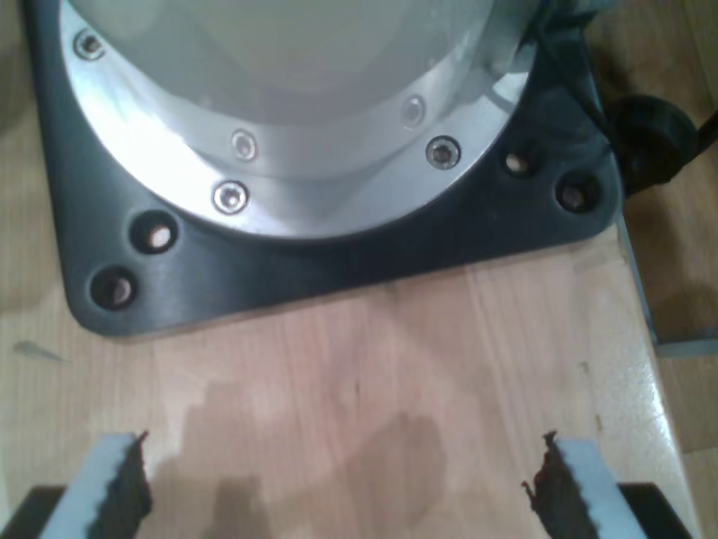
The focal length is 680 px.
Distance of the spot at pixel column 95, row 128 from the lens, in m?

0.169 meters.

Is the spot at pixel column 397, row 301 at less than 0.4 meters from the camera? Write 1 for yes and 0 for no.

1

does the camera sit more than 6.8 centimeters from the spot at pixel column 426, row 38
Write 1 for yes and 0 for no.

1

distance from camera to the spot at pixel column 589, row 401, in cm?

17.5 centimeters.

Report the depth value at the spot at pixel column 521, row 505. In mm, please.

172 millimeters.

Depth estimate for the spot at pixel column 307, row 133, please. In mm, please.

143 millimeters.

